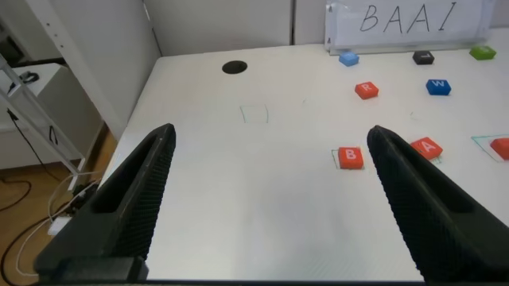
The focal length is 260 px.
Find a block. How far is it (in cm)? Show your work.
Position in the image: (348, 153)
Endpoints: (339, 158), (362, 158)
Apparent size = 362 - 339 = 23 px
True size ≈ 3.3 cm
Depth = focal length * true size / apparent size = 260 * 3.3 / 23 = 37.3 cm
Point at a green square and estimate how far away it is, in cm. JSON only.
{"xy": [483, 52], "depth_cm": 52.7}
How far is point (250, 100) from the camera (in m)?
0.507
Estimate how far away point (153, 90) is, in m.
0.562
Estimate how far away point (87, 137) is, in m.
1.360
